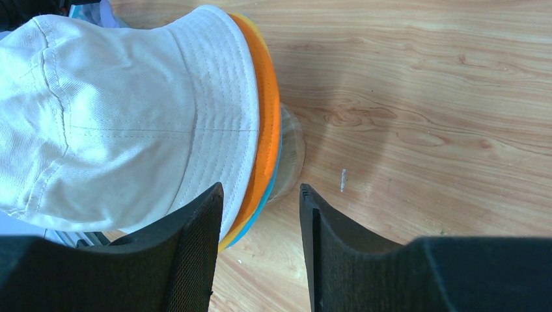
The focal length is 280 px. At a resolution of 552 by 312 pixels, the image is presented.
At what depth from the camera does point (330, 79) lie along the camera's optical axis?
341 mm

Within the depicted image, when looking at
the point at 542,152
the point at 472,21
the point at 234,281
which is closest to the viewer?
the point at 542,152

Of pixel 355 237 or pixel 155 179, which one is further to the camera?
pixel 155 179

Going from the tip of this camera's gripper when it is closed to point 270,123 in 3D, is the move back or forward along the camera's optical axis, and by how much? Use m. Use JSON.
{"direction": "forward", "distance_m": 0.067}

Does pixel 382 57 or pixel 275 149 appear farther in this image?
pixel 382 57

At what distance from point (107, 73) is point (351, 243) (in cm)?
16.9

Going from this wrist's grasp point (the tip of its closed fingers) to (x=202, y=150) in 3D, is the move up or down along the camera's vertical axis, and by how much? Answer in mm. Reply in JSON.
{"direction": "up", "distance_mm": 22}

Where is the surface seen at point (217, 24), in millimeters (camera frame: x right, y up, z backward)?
(-45, 105, -224)

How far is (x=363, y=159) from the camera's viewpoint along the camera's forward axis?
309 millimetres

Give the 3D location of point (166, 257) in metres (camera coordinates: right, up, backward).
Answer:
(-0.026, -0.025, -0.069)

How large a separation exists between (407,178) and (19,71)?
1.034 feet

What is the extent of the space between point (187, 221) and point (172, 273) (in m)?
0.02

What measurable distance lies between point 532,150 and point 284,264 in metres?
0.27

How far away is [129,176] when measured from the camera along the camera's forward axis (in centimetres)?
17.8

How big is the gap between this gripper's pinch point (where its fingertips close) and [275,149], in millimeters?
72

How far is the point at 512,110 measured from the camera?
0.791 feet

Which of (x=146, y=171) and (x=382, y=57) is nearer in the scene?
(x=146, y=171)

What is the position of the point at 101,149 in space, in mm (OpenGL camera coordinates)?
(-104, 3, -167)

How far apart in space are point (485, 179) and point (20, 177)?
34.7 cm

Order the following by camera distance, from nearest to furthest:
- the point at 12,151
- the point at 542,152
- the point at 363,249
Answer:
the point at 363,249 < the point at 12,151 < the point at 542,152

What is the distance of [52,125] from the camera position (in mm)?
167

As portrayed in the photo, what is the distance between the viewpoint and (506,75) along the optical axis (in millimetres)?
246

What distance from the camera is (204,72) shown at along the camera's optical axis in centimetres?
20.5

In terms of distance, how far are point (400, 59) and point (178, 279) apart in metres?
0.31

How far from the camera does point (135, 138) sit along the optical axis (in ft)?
0.57

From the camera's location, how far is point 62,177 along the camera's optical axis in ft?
0.53

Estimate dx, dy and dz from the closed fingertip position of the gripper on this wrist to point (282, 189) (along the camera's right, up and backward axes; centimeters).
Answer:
(1.7, -2.3, -19.0)
